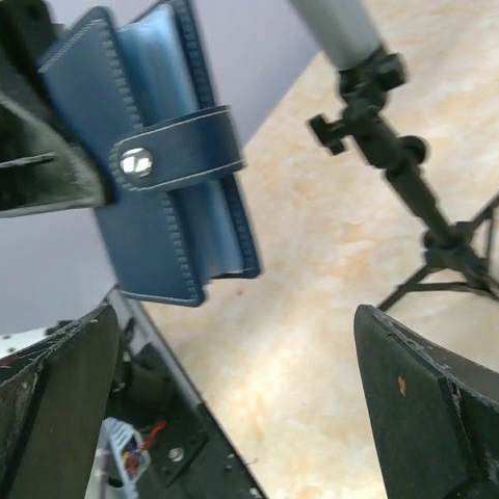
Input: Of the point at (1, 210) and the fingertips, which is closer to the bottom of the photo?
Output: The fingertips.
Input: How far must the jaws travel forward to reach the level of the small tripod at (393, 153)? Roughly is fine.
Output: Approximately 12 centimetres.
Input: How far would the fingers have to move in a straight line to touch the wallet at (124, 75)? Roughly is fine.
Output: Approximately 9 centimetres.
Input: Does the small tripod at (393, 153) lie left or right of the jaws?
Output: Right.
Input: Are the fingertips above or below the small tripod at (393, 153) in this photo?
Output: Below.
